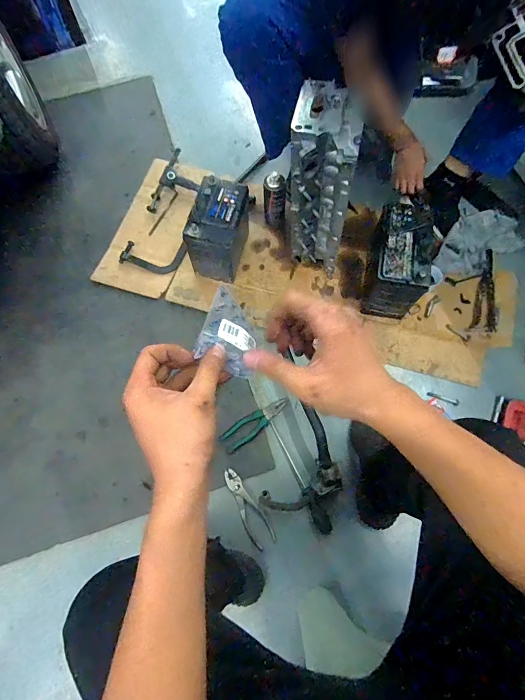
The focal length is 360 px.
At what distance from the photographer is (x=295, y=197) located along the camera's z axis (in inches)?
32.76

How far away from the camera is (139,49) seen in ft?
4.831

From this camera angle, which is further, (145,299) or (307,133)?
(145,299)

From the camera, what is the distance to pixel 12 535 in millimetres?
900

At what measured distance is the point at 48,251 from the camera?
1.081 metres

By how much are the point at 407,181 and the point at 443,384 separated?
57.3 centimetres

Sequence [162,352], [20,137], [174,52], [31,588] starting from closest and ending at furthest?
[162,352] → [31,588] → [20,137] → [174,52]

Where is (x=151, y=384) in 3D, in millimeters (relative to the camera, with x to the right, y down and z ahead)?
(-102, 31, 327)

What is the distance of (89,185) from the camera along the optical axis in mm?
1214

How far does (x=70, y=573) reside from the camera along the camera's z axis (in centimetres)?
83.9

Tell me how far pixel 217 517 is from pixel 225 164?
1.147 meters

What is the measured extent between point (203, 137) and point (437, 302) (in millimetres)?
985

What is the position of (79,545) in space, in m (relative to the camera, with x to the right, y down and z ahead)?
(-0.446, 0.476, 0.867)

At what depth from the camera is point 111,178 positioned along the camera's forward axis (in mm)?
1223

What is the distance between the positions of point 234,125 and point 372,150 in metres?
0.531

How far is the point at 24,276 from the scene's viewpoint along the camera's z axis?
1.061 m

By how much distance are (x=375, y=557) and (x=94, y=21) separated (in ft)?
7.409

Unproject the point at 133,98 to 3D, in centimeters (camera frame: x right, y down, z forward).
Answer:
(-49.7, -96.6, 137.1)

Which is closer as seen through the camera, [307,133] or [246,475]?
[307,133]

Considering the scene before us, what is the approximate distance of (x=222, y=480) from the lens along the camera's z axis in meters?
0.878

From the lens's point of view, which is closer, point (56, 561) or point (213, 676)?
point (213, 676)

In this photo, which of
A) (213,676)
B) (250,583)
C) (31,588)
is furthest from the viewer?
(31,588)

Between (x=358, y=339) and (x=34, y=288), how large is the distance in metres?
1.090
